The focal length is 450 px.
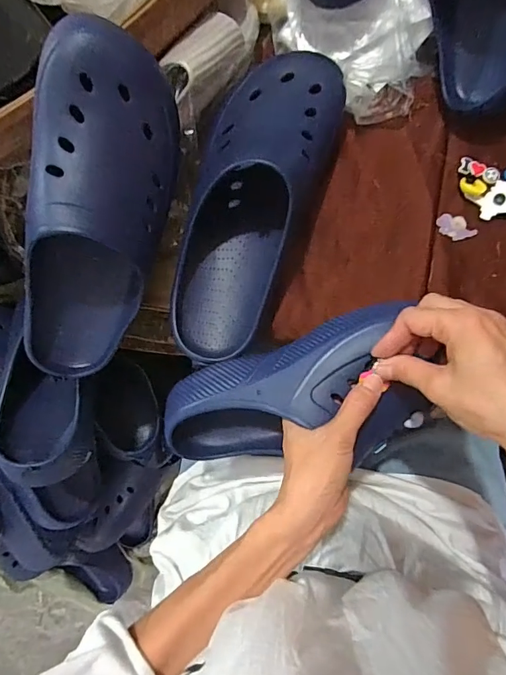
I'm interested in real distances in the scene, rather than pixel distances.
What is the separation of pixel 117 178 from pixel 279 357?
0.193 meters

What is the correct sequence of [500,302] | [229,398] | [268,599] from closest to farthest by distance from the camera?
[268,599] < [229,398] < [500,302]

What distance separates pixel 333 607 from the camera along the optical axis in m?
0.326

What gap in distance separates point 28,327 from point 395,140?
40.4cm

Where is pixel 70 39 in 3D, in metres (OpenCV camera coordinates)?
(-0.131, -0.214, 0.324)

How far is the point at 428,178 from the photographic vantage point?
0.454 m

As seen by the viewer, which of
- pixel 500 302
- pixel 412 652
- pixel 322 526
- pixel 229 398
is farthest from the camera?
pixel 500 302

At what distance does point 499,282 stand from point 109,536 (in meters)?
0.717

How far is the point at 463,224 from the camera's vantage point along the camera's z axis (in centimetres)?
44.6

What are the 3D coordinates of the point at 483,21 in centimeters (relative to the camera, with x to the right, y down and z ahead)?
(20.7, -28.3, 40.5)

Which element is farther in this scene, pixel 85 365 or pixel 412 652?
pixel 85 365

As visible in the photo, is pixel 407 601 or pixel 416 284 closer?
pixel 407 601

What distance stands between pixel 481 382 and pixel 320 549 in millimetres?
226

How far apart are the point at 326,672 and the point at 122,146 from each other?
1.219 ft

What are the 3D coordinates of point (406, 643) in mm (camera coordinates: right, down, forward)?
(89, 176, 260)

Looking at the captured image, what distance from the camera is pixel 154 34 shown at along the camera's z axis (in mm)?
389

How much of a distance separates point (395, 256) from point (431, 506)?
28.2 cm

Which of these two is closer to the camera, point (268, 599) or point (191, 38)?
point (268, 599)

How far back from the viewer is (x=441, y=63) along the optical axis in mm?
438

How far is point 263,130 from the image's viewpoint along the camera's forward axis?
410 millimetres

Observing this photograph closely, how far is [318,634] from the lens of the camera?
27.5cm

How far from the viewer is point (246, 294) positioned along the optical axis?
0.434 m

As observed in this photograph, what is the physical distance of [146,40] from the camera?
0.388m
